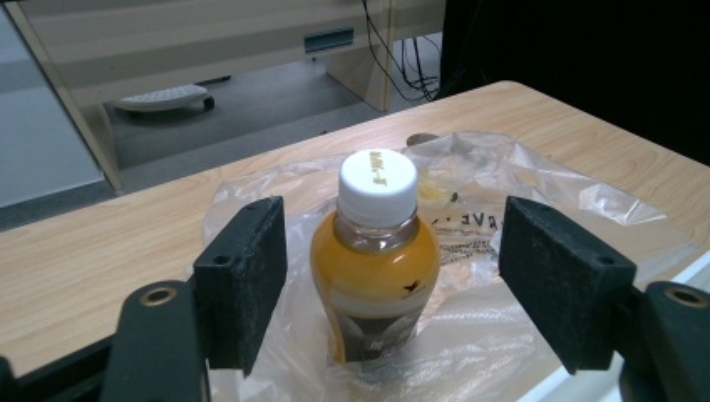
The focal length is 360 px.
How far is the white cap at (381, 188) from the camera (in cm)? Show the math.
Real size ≈ 2.8 cm
Edges: (339, 188), (416, 188)
Size in the image = 416 - 339 = 77 px
Depth = focal length · real size / size in the image = 360 · 2.8 / 77 = 13.1 cm
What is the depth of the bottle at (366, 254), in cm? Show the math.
Real size ≈ 5.4 cm
Edges: (312, 267), (436, 239)
Size in the image = √((436 - 312)² + (267 - 239)²) = 127 px
Depth = focal length · real size / size in the image = 360 · 5.4 / 127 = 15.3 cm
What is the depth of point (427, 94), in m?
1.798
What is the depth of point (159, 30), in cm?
112.2
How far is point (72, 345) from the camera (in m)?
0.256
